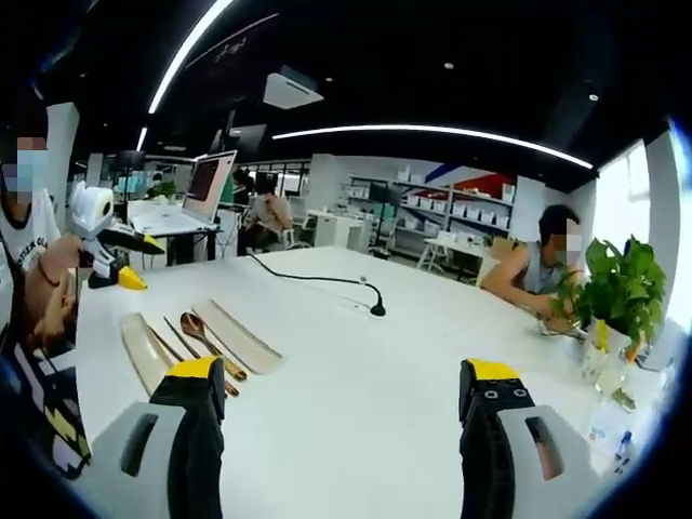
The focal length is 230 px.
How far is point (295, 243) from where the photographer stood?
10.206 feet

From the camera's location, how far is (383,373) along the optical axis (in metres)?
0.319

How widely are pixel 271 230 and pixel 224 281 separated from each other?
2.014 meters

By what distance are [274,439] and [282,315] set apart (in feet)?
0.935

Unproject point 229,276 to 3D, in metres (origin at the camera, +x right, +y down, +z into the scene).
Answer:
(-0.321, 0.050, 0.587)

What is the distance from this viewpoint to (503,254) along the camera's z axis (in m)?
2.295

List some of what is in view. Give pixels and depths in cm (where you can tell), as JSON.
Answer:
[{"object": "potted plant", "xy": [611, 293]}, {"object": "person", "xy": [534, 273], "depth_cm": 81.9}, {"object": "black cable", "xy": [314, 279]}]

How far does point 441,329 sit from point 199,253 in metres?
2.328

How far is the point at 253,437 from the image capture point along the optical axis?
0.170 metres

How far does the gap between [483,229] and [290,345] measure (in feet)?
16.000

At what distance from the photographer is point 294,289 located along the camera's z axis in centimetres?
58.8

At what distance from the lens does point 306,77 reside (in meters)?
2.304

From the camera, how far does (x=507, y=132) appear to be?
2.572m

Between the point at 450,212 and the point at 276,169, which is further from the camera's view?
the point at 276,169

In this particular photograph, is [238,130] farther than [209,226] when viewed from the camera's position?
Yes

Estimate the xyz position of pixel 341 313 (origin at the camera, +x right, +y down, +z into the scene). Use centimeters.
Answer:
(-0.5, 12.2, 50.3)

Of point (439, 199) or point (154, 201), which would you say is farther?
point (439, 199)

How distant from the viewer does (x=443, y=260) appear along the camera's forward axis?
137.35 inches
